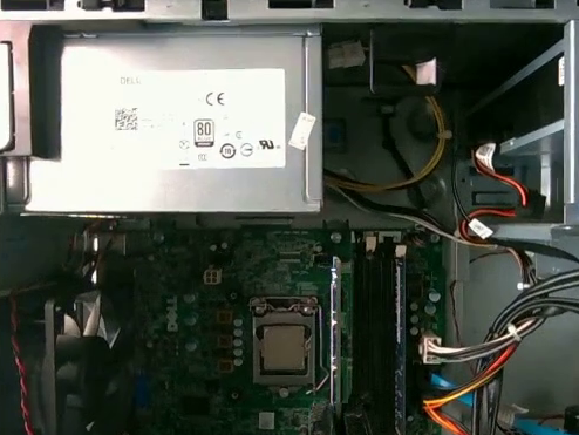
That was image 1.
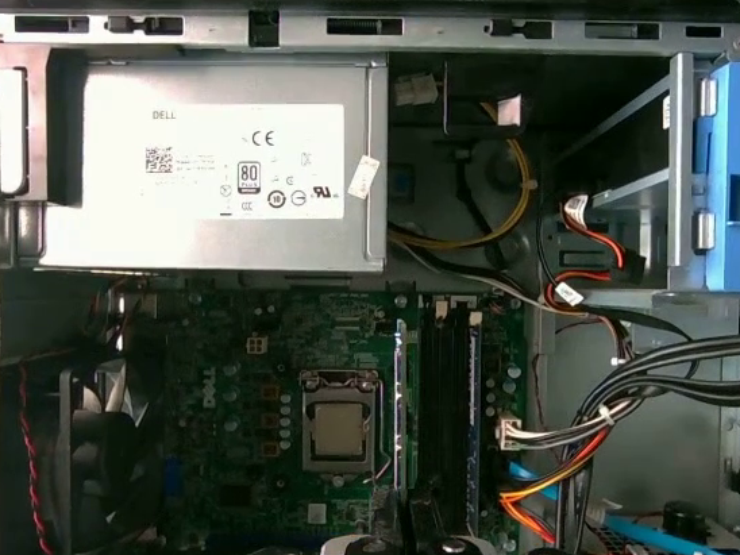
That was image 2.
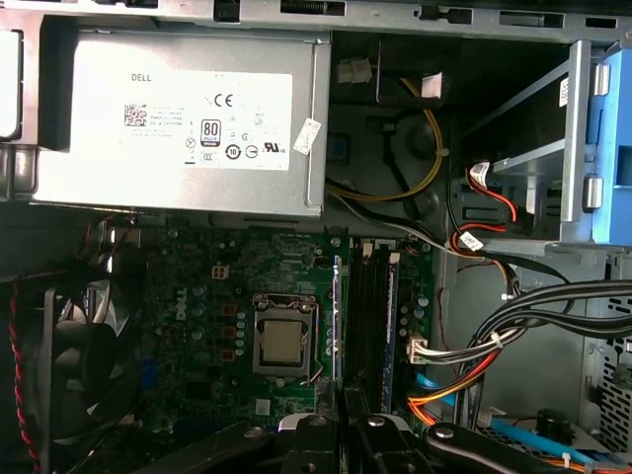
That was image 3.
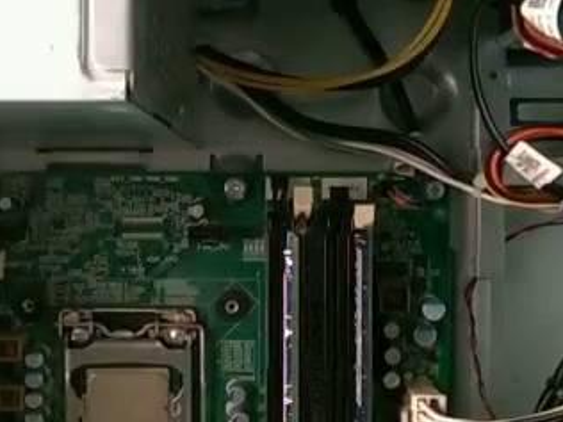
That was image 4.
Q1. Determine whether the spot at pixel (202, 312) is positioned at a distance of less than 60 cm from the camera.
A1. yes

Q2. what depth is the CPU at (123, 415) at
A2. Depth: 25.3 cm.

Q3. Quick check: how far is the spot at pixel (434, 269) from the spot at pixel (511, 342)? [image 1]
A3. Estimated: 7.8 cm.

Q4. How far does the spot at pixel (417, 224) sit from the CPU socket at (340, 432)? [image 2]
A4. I'd say 14.2 cm.

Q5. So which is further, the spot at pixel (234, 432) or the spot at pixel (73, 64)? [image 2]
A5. The more distant is the spot at pixel (234, 432).

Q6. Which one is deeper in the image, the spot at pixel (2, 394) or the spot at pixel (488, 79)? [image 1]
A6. The spot at pixel (488, 79) is further away.

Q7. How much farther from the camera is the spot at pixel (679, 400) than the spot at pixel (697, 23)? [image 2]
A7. The gap is 16.6 cm.

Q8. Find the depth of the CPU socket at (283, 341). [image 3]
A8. Approximately 31.2 cm.

